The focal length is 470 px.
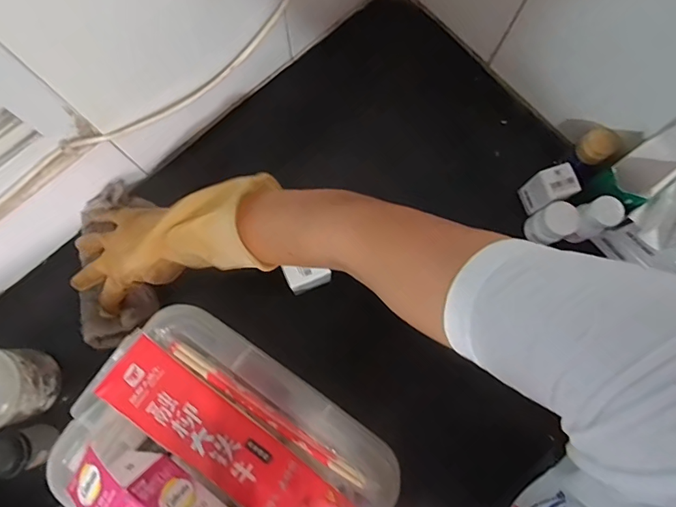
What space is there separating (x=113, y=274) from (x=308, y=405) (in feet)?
0.895

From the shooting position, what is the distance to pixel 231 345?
1.380 feet

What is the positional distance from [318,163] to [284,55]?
0.180 m

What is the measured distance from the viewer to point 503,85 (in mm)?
662

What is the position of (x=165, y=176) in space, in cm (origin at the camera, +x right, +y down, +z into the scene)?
(-26.4, -11.9, 71.2)

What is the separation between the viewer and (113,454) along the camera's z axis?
15.43 inches

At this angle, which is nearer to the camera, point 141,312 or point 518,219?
point 141,312

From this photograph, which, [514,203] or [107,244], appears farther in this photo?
[514,203]

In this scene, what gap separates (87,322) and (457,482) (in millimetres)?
606

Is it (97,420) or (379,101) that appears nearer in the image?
(97,420)

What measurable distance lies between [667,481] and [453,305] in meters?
0.126

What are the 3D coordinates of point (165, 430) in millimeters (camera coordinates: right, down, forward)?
(-142, 145, 380)

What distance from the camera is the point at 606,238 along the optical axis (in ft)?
1.937

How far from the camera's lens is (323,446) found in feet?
1.273

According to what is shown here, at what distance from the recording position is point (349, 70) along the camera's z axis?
27.11 inches

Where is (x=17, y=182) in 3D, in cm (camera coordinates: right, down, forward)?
(-34.1, -7.5, 49.2)

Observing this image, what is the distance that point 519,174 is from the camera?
65.3cm

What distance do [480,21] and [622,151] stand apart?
0.825 feet

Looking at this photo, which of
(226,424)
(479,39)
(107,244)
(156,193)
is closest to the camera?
(226,424)

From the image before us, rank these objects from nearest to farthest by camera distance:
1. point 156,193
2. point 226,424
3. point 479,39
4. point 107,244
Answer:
point 226,424 < point 107,244 < point 479,39 < point 156,193

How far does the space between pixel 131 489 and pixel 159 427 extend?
52 mm

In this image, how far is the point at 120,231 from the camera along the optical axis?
533 mm

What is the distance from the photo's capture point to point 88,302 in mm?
576
